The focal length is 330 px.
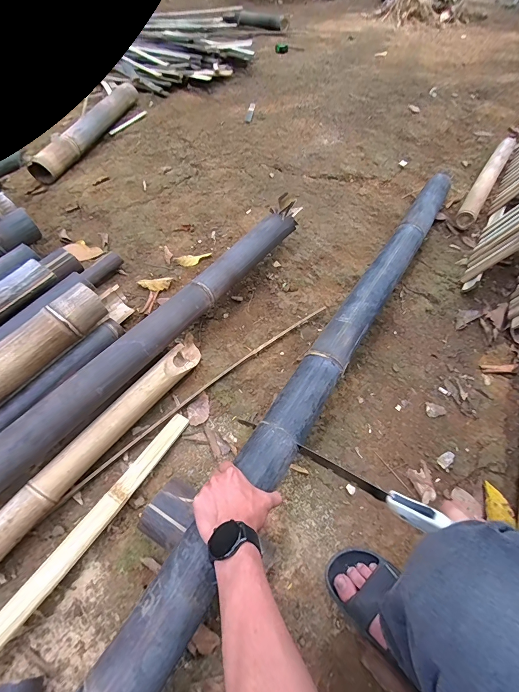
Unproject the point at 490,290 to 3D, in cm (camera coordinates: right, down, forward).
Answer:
(66.7, -16.0, 94.2)

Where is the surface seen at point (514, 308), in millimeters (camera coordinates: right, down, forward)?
(671, -99, 857)

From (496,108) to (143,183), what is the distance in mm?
1624

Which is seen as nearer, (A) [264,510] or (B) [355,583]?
(A) [264,510]

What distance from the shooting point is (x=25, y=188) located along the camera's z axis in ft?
4.010

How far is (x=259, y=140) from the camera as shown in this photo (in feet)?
4.589

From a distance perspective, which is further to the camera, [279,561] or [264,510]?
[279,561]

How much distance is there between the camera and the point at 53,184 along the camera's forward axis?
48.18 inches

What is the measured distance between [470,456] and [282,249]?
713mm

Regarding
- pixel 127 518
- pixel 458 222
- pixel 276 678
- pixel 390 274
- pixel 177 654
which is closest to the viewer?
pixel 276 678

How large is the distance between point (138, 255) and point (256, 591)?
0.921 meters

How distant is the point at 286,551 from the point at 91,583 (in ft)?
1.088

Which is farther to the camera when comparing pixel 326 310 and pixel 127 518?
pixel 326 310

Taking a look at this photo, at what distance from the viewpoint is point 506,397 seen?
0.768 meters

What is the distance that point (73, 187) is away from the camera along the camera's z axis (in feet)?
3.956

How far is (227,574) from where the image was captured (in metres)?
0.352

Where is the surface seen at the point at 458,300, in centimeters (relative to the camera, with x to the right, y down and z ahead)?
(56.0, -12.7, 91.8)

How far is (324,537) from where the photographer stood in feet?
1.963

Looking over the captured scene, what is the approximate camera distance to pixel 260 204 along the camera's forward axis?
1133 mm

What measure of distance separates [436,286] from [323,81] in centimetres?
157.2

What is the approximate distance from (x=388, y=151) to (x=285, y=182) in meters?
0.480

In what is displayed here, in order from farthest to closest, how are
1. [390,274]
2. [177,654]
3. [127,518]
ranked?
[390,274], [127,518], [177,654]

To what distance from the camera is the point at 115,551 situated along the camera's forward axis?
0.569 metres
